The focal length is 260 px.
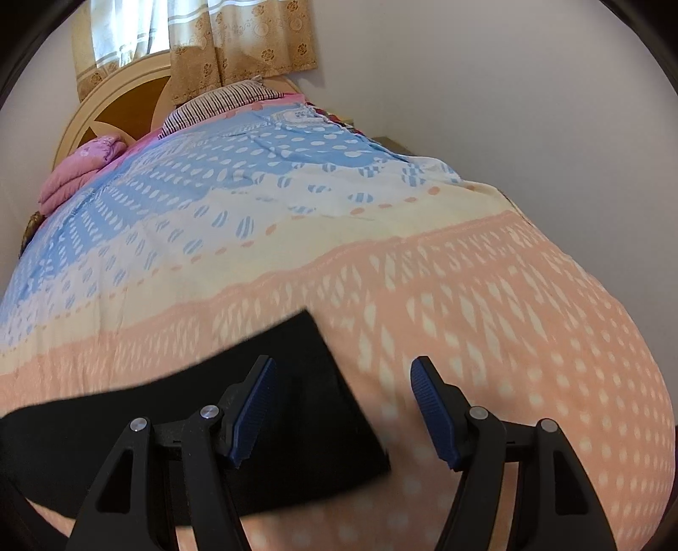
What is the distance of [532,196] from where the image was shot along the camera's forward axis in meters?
0.84

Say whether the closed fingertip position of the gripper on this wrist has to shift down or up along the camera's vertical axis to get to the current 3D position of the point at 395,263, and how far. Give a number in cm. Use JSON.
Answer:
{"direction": "up", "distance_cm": 6.0}

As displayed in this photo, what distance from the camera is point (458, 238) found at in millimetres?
223

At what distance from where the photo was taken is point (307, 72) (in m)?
1.24

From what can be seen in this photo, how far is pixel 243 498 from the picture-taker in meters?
0.11

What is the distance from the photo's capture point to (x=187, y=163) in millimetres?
513

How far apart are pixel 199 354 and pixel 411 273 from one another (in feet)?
0.59

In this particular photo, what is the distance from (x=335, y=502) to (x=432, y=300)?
14.4cm

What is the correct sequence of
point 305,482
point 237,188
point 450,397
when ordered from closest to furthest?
point 450,397 → point 305,482 → point 237,188

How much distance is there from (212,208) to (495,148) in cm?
118.2

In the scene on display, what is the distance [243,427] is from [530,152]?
120.4cm

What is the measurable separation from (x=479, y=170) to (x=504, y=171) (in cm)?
17.1

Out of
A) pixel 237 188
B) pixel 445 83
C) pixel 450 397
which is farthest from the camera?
pixel 445 83

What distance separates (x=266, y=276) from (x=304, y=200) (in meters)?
0.12

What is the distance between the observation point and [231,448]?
58 millimetres

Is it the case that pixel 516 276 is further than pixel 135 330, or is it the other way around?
pixel 135 330

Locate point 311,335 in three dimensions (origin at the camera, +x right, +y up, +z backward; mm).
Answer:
(-20, -29, -174)

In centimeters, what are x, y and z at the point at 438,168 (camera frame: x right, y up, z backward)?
(13.9, 17.8, -32.8)

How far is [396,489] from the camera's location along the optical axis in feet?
0.33

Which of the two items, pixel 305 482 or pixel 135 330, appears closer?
pixel 305 482

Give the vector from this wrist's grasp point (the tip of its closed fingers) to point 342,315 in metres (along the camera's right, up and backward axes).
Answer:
(-0.001, 0.020, -0.053)

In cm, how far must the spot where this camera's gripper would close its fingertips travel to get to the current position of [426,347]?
5.7

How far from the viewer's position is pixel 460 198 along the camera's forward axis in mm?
270

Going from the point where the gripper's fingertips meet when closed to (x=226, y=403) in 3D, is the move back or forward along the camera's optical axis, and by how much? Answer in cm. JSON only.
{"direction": "back", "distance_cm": 5.4}

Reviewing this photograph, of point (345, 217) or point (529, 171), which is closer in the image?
point (345, 217)

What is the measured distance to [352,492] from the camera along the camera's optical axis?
0.341ft

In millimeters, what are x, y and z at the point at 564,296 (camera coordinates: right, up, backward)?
(185, -4, -158)
